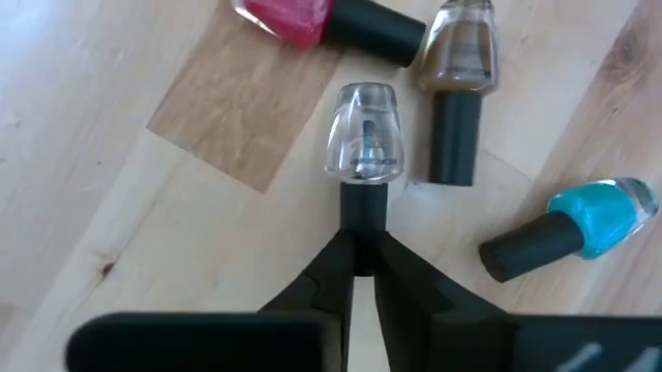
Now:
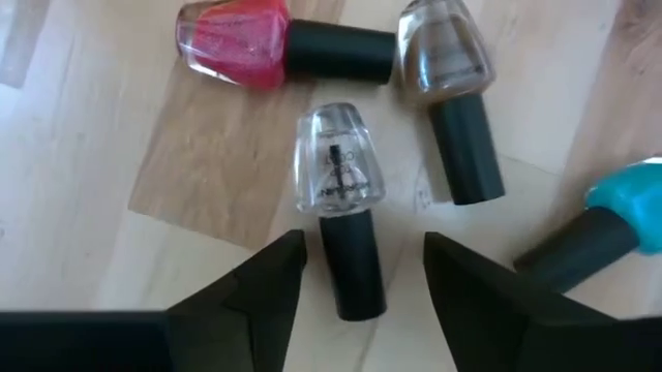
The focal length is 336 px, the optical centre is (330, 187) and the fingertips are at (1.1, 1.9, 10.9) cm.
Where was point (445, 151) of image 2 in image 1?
[436, 134]
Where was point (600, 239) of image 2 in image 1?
[553, 236]
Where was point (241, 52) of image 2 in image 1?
[288, 6]
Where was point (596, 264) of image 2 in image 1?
[545, 258]
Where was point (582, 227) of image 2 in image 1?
[542, 226]
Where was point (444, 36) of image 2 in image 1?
[469, 36]
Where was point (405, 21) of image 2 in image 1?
[442, 15]
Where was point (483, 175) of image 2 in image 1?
[461, 163]
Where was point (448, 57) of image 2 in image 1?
[466, 54]
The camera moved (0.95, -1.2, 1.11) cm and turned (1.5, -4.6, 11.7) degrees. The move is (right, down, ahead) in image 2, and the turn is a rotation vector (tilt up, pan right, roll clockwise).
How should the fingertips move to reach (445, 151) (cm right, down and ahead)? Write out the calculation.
In image 1: (436, 134)
Lens distortion: small
Without the rotation = (436, 134) rotated by (-1.5, 4.6, -11.7) degrees = (453, 118)
Shift in y = 118 - 151 = -33 px
Pixels from centre = 118 - 187 = -69 px
Depth = (focal length · move down - pixels from centre · move ahead) / shift = (336 · (-1.2) - (-69) · 1.11) / (-33) = (-403.2 - (-76.59)) / (-33) = -326.61 / (-33) = 9.9 cm
Right of the camera = (x - centre x) · depth / focal length = (445 - 330) · 9.9 / 336 = 3.4 cm
Down from the camera = (y - centre y) · depth / focal length = (151 - 187) · 9.9 / 336 = -1.1 cm
Offset = (right, down, depth) - fingertips = (3.4, -1.1, 9.9) - (1.1, 1.9, 10.9) = (2.3, -3.0, -1.0) cm
Between the fingers? no
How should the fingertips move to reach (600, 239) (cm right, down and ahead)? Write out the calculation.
In image 1: (553, 236)
Lens distortion: small
Without the rotation = (553, 236) rotated by (-1.5, 4.6, -11.7) degrees = (601, 196)
Shift in y = 196 - 239 = -43 px
Pixels from centre = 196 - 187 = 9 px
Depth = (focal length · move down - pixels from centre · move ahead) / shift = (336 · (-1.2) - 9 · 1.11) / (-43) = (-403.2 - 9.99) / (-43) = -413.19 / (-43) = 9.6 cm
Right of the camera = (x - centre x) · depth / focal length = (600 - 330) · 9.6 / 336 = 7.7 cm
Down from the camera = (y - centre y) · depth / focal length = (239 - 187) · 9.6 / 336 = 1.5 cm
Offset = (right, down, depth) - fingertips = (7.7, 1.5, 9.6) - (1.1, 1.9, 10.9) = (6.6, -0.4, -1.3) cm
Between the fingers? no
